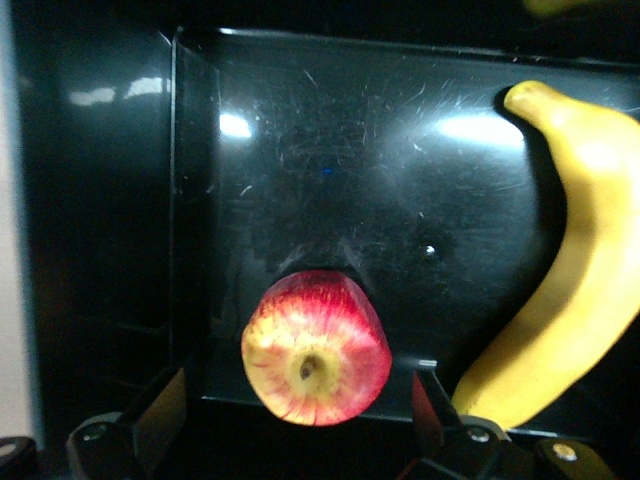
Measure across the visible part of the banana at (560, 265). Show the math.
Real span ≈ 15.6 cm
Edges: (535, 414), (589, 103)
Span in the image = sqrt((589 - 535)^2 + (414 - 103)^2) = 316 px
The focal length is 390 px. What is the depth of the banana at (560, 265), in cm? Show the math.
Distance = focal length * real span / span in the image = 390 * 15.6 / 316 = 19.3 cm
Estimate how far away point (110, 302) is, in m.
0.173
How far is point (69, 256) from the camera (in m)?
0.145
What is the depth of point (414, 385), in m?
0.146
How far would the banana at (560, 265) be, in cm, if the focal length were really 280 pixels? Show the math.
Distance = focal length * real span / span in the image = 280 * 15.6 / 316 = 13.8 cm
